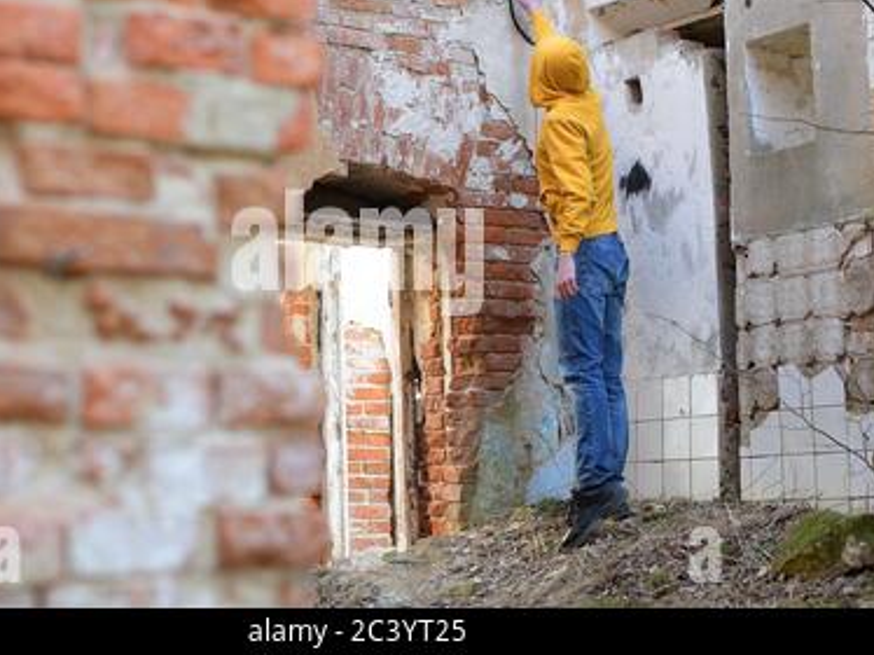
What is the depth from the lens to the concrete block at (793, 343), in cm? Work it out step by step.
Opposite edges: (798, 320), (798, 366)
Physical size across the line of sight ≈ 18.6 cm
Size in the image = 366 − 320 = 46 px
Focal length ≈ 1730 px
Depth = focal length × physical size ÷ size in the image = 1730 × 18.6 ÷ 46 = 699.5 cm
